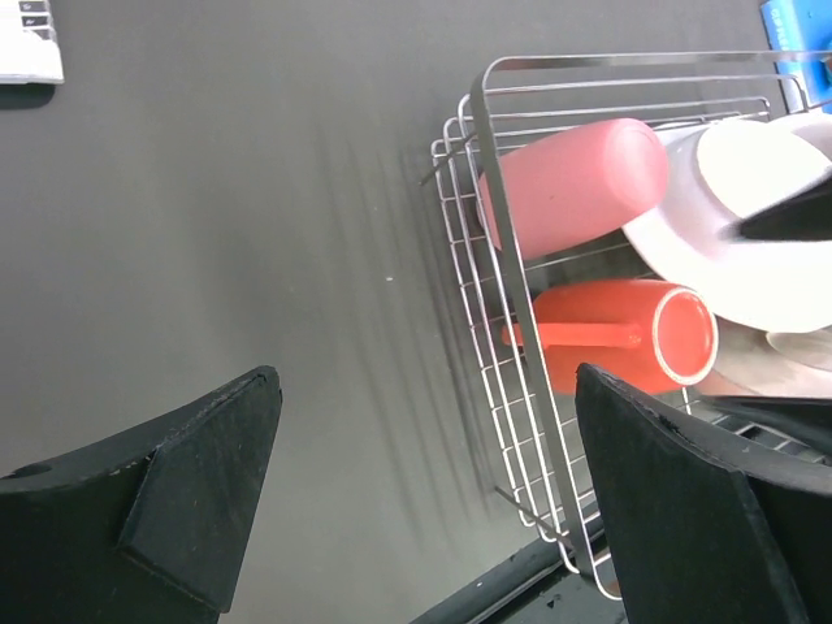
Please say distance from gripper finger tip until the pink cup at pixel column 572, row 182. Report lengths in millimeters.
I estimate 184mm.

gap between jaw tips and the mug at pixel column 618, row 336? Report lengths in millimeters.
approx 177mm

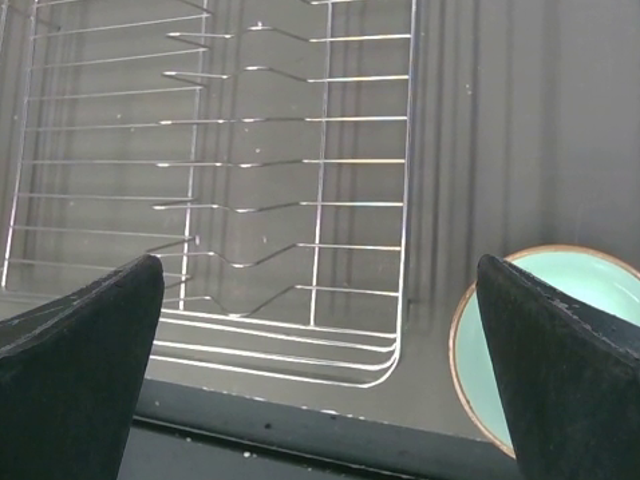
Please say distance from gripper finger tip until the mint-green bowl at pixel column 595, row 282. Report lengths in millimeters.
I estimate 201mm.

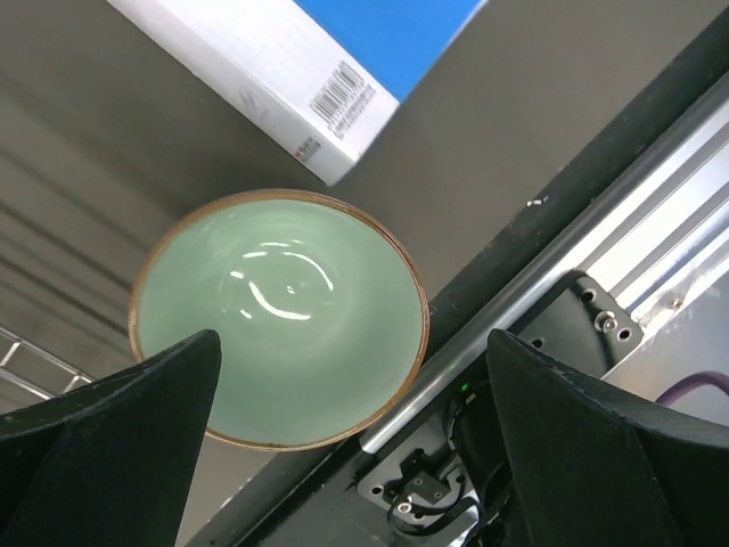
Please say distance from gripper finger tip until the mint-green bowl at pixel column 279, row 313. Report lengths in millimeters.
I estimate 89mm.

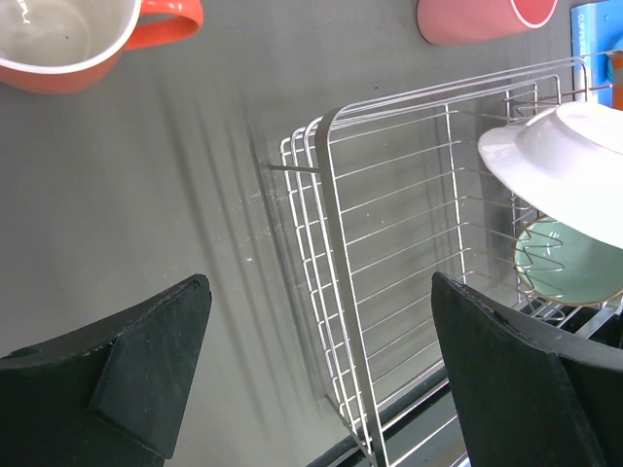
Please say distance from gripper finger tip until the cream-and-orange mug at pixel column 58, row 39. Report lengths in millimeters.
I estimate 223mm.

